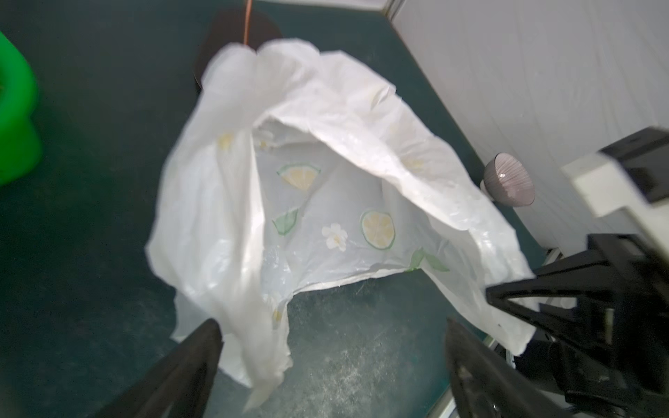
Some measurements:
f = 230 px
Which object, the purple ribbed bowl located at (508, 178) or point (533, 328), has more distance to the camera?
It would be the purple ribbed bowl located at (508, 178).

